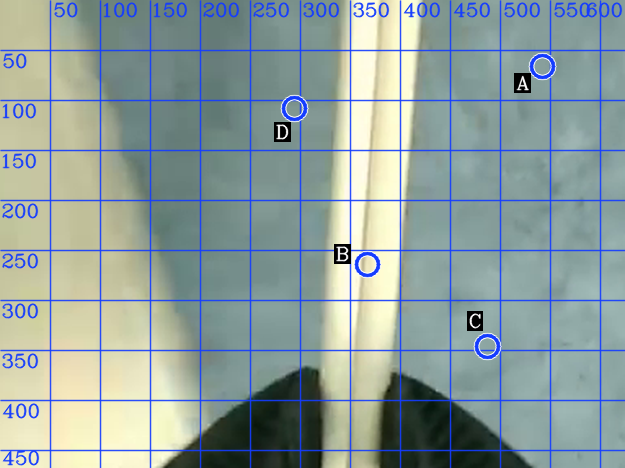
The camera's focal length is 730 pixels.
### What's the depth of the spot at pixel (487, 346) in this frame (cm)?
about 17.5 centimeters

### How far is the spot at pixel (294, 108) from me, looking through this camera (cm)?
about 16.7 centimeters

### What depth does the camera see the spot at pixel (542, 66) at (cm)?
about 16.1 centimeters

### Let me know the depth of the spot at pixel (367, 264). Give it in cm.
about 12.5 centimeters

